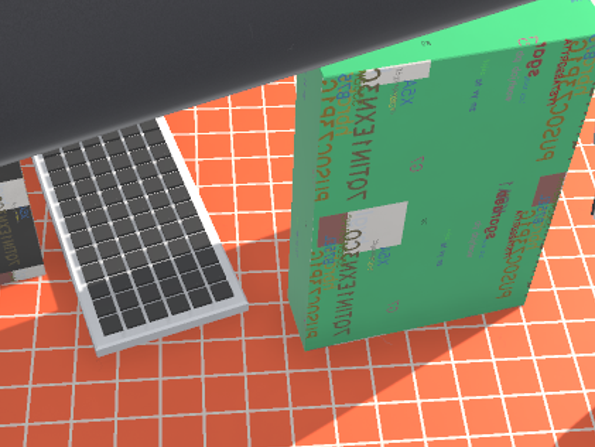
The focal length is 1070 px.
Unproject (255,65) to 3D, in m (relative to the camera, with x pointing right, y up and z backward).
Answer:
(-0.014, 0.051, -0.344)

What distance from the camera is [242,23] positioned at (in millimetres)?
327

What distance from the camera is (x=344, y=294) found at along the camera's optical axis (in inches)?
32.89

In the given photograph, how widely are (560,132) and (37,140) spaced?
51.2cm

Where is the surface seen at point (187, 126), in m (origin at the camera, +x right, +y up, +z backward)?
(-0.107, 0.094, -1.045)

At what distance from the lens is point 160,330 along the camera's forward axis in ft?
2.882

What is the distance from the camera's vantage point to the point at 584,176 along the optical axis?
1.020 meters

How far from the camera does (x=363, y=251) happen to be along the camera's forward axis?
2.619ft

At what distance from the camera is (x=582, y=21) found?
69.2cm

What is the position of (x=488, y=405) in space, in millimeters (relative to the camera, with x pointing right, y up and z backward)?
(152, -145, -857)

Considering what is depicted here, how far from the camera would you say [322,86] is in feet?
2.154

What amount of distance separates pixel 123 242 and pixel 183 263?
5.7cm

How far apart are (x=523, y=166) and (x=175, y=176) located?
0.345 m

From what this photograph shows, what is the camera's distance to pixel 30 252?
2.945 feet

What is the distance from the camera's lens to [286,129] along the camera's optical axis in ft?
3.434
